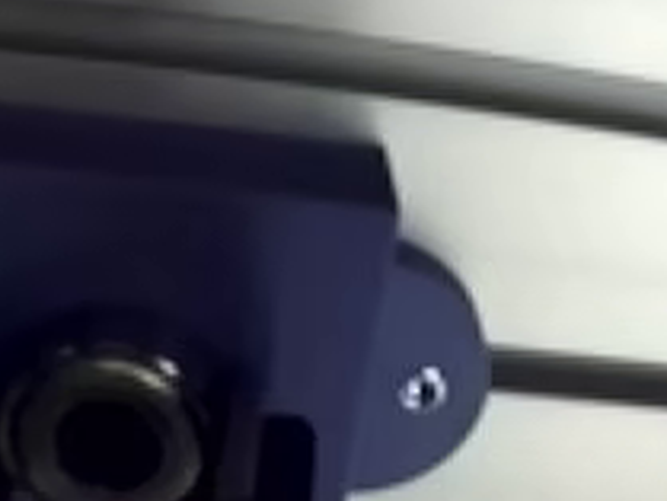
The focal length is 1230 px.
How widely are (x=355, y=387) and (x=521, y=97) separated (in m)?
0.054

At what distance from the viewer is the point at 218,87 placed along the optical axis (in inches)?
7.34

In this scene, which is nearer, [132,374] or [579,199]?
[132,374]

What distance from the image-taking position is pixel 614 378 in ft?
0.713

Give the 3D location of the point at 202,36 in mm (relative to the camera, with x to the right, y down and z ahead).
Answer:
(-20, -33, 187)

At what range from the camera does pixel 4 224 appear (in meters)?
0.168

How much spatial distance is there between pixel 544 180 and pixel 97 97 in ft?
0.235

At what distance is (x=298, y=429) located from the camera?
17.0cm

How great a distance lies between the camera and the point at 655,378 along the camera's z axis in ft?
0.714

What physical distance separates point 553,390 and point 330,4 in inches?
3.14

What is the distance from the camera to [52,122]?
0.594ft

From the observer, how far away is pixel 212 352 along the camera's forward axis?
0.177m

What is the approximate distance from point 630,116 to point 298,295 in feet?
0.209

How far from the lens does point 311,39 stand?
0.187m

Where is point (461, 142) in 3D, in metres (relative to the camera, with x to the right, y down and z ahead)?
(0.020, -0.017, 0.191)

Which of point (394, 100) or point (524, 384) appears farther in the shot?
point (524, 384)

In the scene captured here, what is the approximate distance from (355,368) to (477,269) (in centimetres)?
3.4

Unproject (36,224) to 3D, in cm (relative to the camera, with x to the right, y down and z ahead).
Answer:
(-4.2, -0.4, 16.9)

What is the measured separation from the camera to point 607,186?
195mm

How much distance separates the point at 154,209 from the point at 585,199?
71 mm
